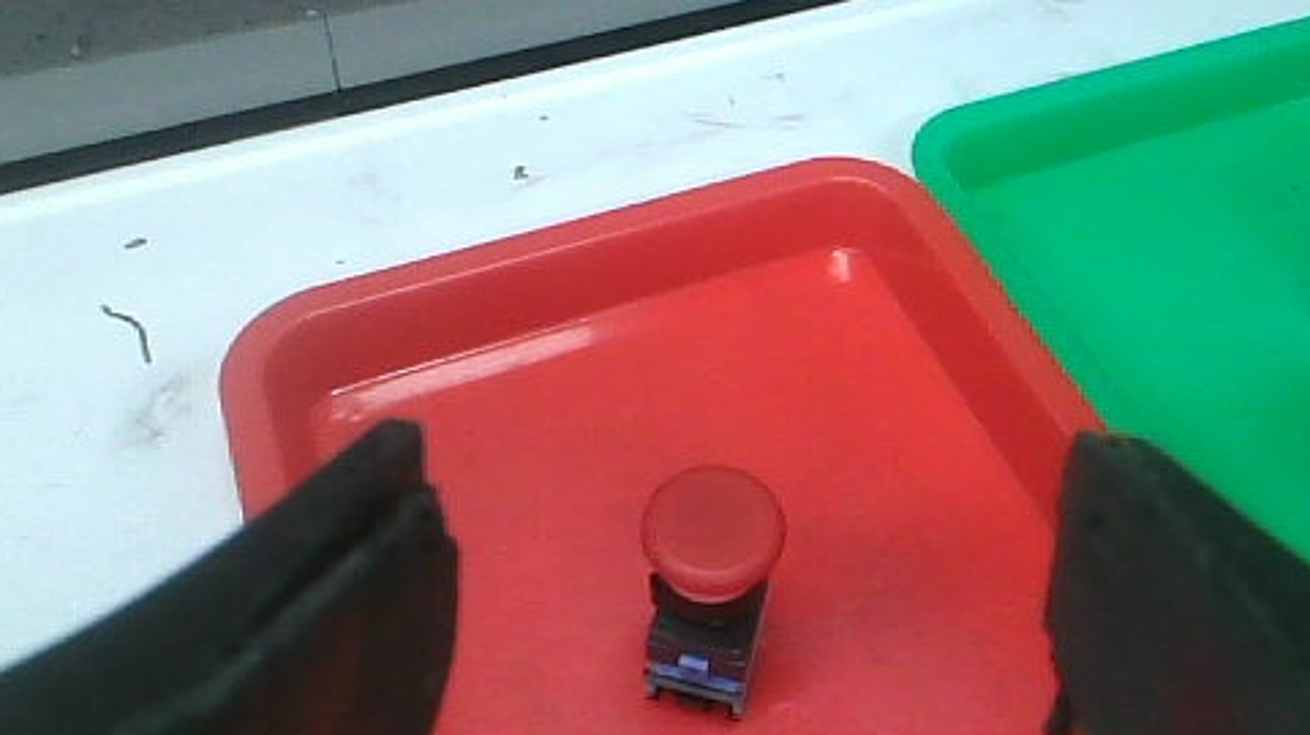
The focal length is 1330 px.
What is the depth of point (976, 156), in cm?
55.6
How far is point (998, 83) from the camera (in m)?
0.609
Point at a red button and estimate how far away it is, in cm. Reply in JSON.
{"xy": [717, 521], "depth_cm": 35.1}
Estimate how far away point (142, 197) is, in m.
0.528
